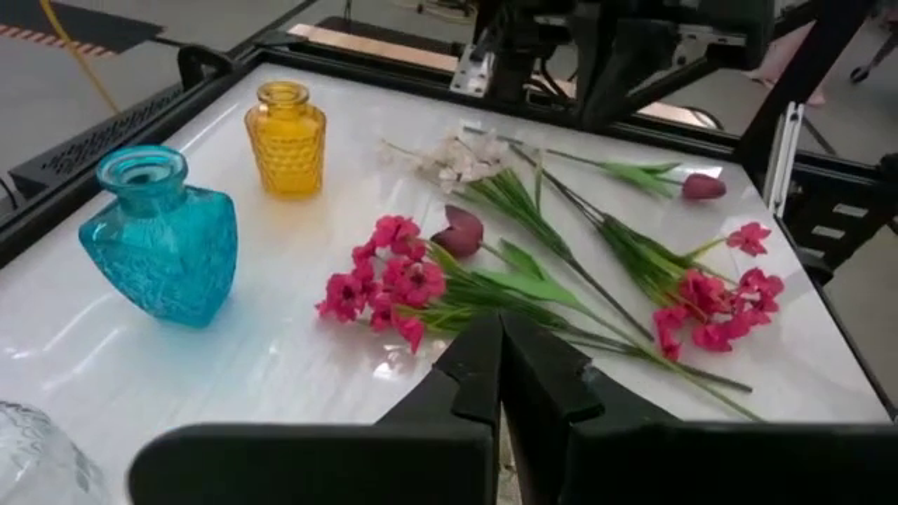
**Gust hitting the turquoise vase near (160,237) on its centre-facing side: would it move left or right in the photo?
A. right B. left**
B. left

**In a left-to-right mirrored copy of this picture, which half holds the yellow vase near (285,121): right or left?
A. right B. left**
A. right

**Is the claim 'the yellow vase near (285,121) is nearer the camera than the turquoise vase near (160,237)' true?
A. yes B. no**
B. no

